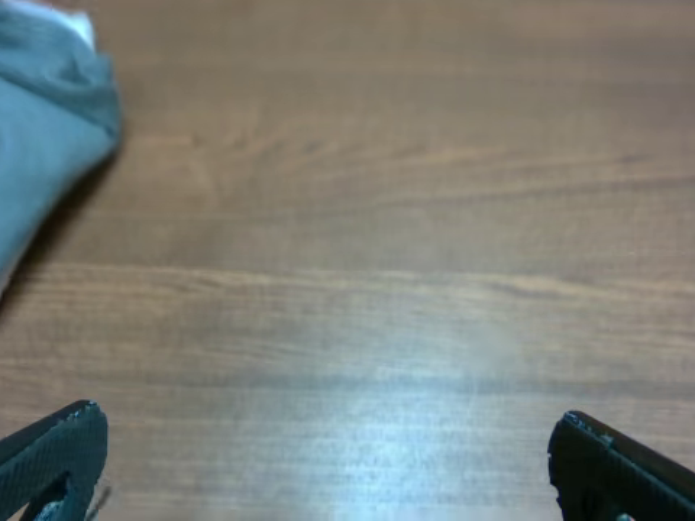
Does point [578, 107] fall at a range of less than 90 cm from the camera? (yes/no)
yes
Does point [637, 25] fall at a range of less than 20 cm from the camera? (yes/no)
no
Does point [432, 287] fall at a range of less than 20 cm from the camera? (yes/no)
no
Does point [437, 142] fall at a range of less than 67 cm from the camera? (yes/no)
yes
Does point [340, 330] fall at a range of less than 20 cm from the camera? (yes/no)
no
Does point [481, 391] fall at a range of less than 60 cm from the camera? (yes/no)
yes
